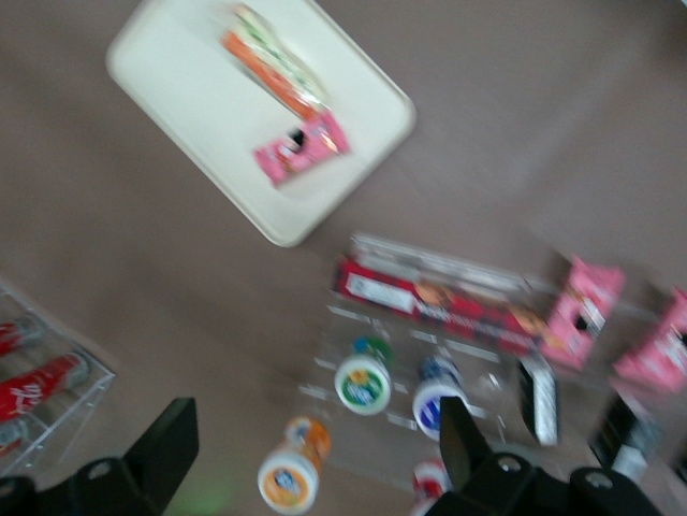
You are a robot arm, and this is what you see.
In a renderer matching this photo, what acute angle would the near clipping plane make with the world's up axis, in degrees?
about 77 degrees
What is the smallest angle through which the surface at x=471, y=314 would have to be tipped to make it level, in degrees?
about 1 degree
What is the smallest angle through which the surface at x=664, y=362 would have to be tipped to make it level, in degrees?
about 3 degrees
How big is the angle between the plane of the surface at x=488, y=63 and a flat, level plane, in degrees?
about 0 degrees
